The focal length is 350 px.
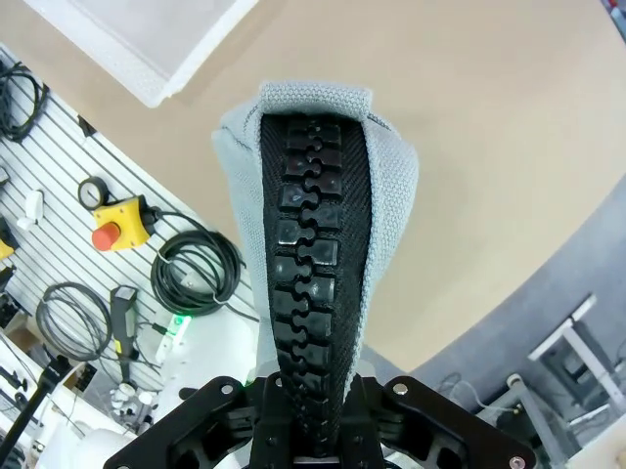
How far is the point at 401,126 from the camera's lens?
0.370 meters

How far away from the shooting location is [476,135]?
1.215 ft

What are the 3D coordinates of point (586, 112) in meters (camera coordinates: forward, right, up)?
(0.347, 0.361, 0.171)

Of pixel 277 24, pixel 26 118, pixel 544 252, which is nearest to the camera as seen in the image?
pixel 277 24

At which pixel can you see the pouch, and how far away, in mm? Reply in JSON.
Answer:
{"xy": [313, 243], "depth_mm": 70}

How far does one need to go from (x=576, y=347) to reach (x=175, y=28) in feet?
7.012

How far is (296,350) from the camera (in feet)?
0.243

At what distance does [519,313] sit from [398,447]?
187.5cm

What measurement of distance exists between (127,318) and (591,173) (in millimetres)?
814

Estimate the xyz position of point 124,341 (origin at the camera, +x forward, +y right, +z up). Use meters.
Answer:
(0.635, -0.384, -0.203)

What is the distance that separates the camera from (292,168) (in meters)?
0.073

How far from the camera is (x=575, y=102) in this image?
0.343 meters

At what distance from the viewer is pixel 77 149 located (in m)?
0.509

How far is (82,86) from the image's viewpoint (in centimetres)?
34.3

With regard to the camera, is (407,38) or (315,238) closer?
(315,238)

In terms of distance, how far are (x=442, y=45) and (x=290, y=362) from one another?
1.238ft

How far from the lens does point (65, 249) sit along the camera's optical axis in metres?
0.590

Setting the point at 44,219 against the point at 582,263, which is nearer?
the point at 44,219
